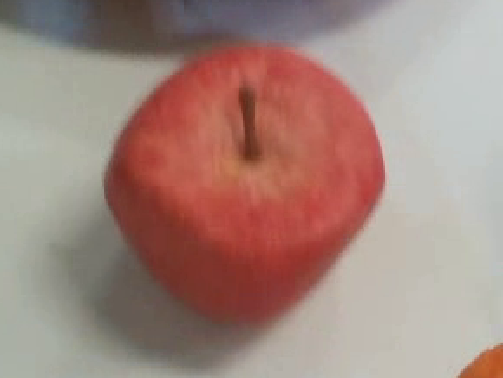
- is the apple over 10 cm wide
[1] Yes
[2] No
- 2
